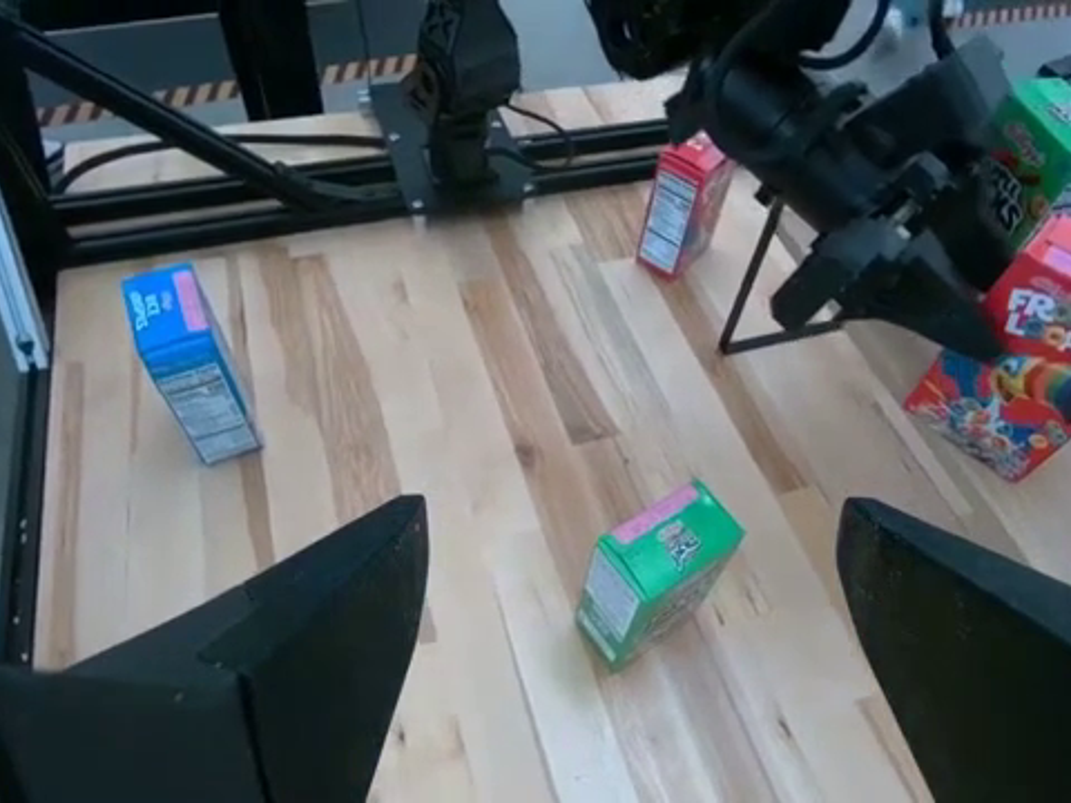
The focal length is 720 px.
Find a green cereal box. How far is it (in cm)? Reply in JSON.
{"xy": [659, 558], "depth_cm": 37.3}
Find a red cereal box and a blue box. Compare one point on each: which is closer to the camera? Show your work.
Red cereal box: at (692, 168), depth ≈ 58.1 cm
Blue box: at (184, 349), depth ≈ 43.0 cm
Compare the depths: 43.0 < 58.1
Answer: blue box
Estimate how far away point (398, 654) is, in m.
0.093
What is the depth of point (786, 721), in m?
0.449
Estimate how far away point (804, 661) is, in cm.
47.3
